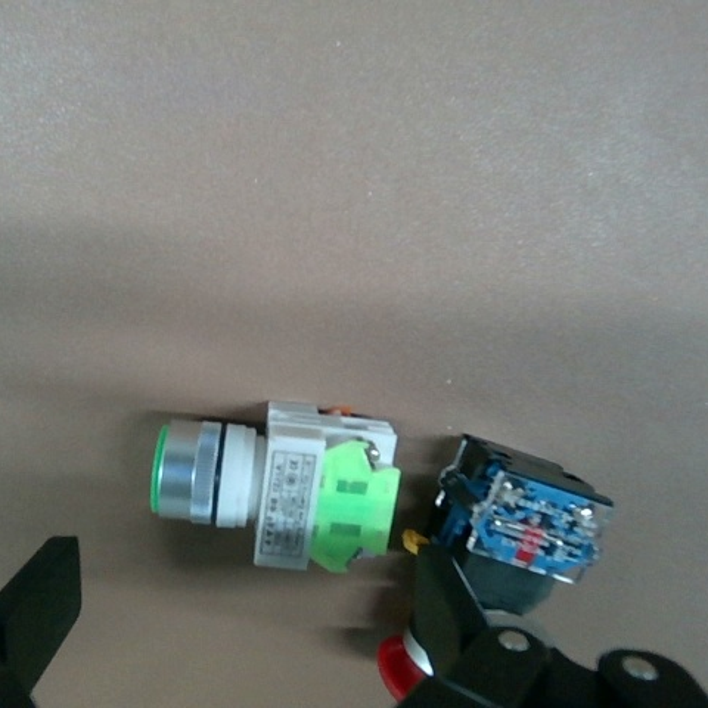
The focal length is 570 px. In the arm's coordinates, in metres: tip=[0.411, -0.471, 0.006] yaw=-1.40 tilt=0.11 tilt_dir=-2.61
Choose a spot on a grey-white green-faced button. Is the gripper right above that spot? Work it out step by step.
Grey-white green-faced button: pixel (280, 487)
Going straight down, the gripper lands at: (249, 556)
Offset right in the picture ≈ 0.009 m
Offset up in the picture ≈ 0.037 m
Picture right, in the arm's axes = (cos(yaw), sin(yaw)) = (cos(-1.40), sin(-1.40)) = (0.170, -0.985)
Picture up, in the arm's axes = (-sin(yaw), cos(yaw)) = (0.985, 0.170)
Move = offset right * picture right + offset up * picture up = 0.009 * (0.170, -0.985) + 0.037 * (0.985, 0.170) = (0.038, -0.003) m
Target = tip + move = (0.411, -0.471) + (0.038, -0.003) = (0.449, -0.474) m
Distance to move = sqrt(0.038^2 + (-0.003)^2) = 0.038 m
Lined up (within 0.02 m)? 0.038 >= 0.02, so no
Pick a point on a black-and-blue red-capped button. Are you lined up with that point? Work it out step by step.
Black-and-blue red-capped button: pixel (522, 525)
Going straight down, the gripper lands at: (249, 556)
Offset right in the picture ≈ 0.070 m
Offset up in the picture ≈ 0.023 m
Picture right, in the arm's axes = (cos(yaw), sin(yaw)) = (cos(-1.40), sin(-1.40)) = (0.170, -0.985)
Picture up, in the arm's axes = (-sin(yaw), cos(yaw)) = (0.985, 0.170)
Move = offset right * picture right + offset up * picture up = 0.070 * (0.170, -0.985) + 0.023 * (0.985, 0.170) = (0.035, -0.065) m
Target = tip + move = (0.411, -0.471) + (0.035, -0.065) = (0.446, -0.536) m
Distance to move = sqrt(0.035^2 + (-0.065)^2) = 0.074 m
Lined up (within 0.02 m)? 0.074 >= 0.02, so no
